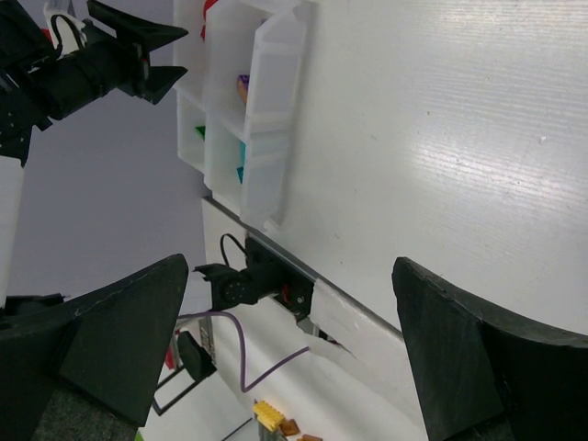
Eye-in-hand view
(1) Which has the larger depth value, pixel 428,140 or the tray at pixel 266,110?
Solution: the tray at pixel 266,110
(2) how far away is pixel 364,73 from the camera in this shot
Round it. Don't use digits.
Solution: forty-two centimetres
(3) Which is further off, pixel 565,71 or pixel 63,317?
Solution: pixel 565,71
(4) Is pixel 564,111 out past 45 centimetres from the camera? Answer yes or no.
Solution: no
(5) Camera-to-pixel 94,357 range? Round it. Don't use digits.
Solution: eight centimetres
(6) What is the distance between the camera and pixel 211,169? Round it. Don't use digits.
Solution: sixty-two centimetres
